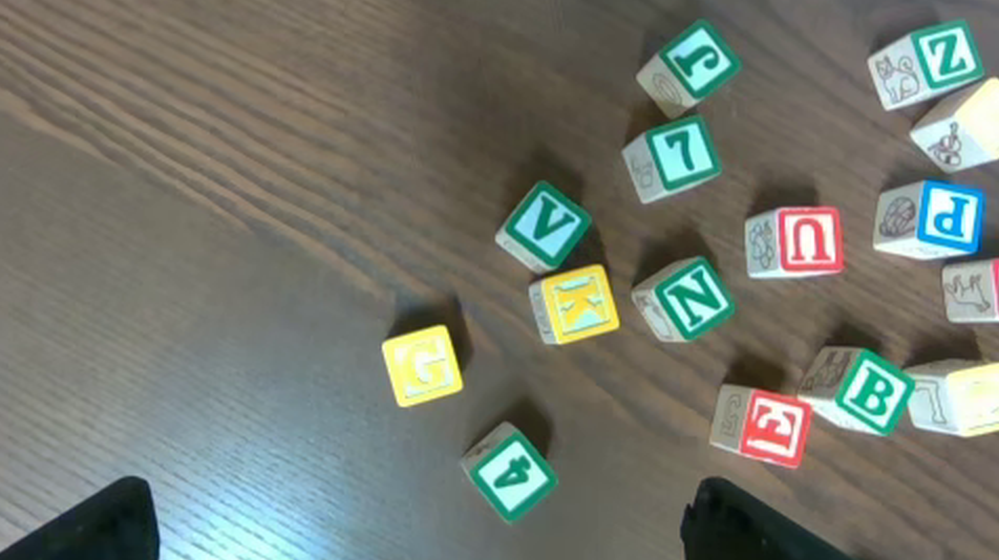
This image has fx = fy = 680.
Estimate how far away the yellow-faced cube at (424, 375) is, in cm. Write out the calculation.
Physical size: about 3.0 cm
Endpoints: (413, 334), (431, 399)
Size in pixels = sqrt((431 - 413)^2 + (399 - 334)^2) = 67 px
Distance = focal length * physical size / size in pixels = 680 * 3.0 / 67 = 30.4 cm
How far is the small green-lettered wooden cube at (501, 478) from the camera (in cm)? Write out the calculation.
Physical size: about 2.9 cm
Endpoints: (484, 494), (534, 450)
Size in pixels = sqrt((534 - 484)^2 + (494 - 450)^2) = 67 px
Distance = focal length * physical size / size in pixels = 680 * 2.9 / 67 = 29.4 cm
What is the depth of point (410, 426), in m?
0.330
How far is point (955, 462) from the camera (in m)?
0.338
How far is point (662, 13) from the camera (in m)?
0.352
